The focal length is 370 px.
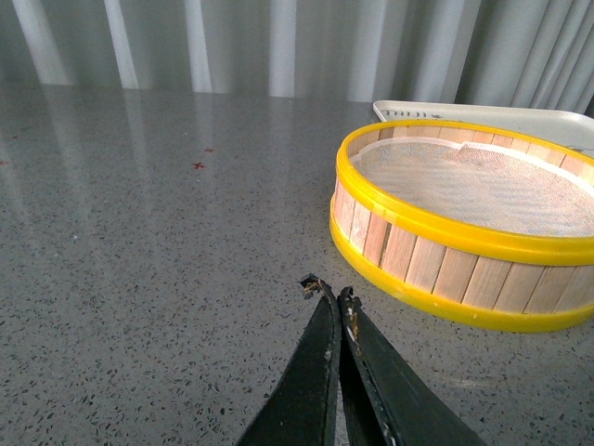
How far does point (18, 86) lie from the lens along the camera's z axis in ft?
2.23

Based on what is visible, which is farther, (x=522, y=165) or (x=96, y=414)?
(x=522, y=165)

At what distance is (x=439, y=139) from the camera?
38.3 cm

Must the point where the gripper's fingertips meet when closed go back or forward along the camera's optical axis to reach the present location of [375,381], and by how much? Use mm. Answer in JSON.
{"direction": "back", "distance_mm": 34}

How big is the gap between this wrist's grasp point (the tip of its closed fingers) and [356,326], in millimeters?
19

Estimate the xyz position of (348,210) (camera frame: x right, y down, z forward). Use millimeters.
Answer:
(37, -13, 267)

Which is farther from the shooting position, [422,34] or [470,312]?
[422,34]

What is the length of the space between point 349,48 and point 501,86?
0.958 feet

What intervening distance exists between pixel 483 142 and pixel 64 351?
0.39 meters

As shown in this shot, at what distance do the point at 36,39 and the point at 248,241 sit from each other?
650mm

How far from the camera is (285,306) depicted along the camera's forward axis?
0.778 ft

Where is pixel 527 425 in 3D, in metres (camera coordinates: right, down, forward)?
(0.112, 0.095, 0.178)

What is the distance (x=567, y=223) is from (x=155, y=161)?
40.2cm

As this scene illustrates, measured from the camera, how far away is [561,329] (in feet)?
0.76

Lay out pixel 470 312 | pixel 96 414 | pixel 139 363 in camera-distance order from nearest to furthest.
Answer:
1. pixel 96 414
2. pixel 139 363
3. pixel 470 312

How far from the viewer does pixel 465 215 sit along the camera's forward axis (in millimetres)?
291

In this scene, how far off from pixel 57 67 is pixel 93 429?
0.74m

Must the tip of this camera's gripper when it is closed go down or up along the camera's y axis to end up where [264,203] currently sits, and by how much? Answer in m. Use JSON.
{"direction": "up", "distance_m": 0.045}

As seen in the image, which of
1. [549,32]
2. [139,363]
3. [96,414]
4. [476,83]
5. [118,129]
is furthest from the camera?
[476,83]

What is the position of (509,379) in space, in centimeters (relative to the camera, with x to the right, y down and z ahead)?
(11.6, 8.2, 20.0)

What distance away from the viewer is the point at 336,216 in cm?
29.2

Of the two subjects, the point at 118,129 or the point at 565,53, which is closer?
the point at 118,129

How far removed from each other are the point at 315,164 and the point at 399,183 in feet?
0.41

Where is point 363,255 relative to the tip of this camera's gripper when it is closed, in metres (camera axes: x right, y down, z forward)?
(0.038, -0.002, 0.159)

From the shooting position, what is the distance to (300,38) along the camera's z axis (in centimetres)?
64.4

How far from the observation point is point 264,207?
341mm

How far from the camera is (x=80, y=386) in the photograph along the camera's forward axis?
18.3cm
